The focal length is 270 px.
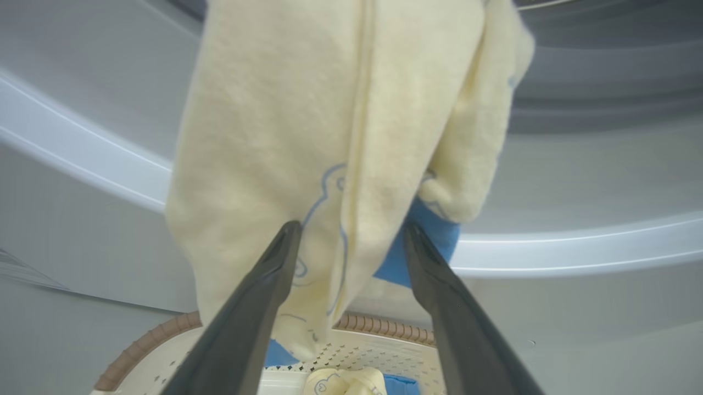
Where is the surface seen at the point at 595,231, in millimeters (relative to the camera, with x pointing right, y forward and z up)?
(130, 138, -22)

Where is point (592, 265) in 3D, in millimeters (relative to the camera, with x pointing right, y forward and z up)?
(126, 136, -40)

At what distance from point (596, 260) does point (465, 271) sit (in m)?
0.067

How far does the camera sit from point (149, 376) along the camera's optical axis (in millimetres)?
198

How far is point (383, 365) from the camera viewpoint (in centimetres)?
24.5

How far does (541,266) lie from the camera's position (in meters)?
0.141

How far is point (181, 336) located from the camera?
0.594 feet

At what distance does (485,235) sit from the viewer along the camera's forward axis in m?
0.148

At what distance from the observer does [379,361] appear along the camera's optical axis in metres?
0.241

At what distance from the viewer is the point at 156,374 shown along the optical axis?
202 millimetres

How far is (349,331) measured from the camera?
8.12 inches

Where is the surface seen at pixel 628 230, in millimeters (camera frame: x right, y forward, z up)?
(144, 133, -21)

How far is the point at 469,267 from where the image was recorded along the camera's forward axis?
14.5 centimetres
